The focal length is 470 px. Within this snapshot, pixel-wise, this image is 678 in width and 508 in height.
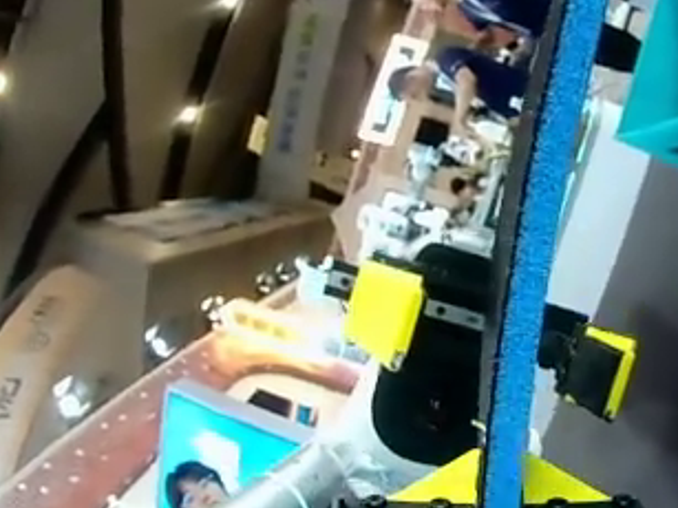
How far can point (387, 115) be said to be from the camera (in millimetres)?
6563

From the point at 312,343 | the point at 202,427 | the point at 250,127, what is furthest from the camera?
the point at 250,127

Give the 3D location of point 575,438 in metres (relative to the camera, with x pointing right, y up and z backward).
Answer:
(0.383, -0.317, -0.666)

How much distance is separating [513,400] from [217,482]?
1691 millimetres

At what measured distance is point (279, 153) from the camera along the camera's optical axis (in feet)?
23.167

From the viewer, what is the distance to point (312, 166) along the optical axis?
708.6 cm

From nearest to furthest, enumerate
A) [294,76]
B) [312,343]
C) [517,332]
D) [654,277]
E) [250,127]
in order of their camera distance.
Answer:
1. [517,332]
2. [654,277]
3. [312,343]
4. [294,76]
5. [250,127]

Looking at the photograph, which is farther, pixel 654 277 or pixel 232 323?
pixel 232 323

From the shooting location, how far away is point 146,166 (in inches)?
237.69

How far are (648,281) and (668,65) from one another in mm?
325

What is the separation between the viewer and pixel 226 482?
1.479 m

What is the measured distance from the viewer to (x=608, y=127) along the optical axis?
1110 millimetres

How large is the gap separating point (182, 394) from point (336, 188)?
5.822 m

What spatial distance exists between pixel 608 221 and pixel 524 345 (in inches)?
50.71

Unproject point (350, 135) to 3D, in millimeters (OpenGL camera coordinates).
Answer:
(104, 1772, -6941)

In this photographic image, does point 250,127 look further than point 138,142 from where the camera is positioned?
Yes

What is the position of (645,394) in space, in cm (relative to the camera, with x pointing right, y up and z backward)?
(38.3, -18.3, -47.9)

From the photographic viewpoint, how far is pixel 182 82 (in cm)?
598.2

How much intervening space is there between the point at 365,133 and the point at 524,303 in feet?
22.698

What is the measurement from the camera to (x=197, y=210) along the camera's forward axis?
22.048 ft

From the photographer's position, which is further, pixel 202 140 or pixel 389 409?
pixel 202 140

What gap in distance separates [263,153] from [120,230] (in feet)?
8.527

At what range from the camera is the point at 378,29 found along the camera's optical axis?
20.931 feet
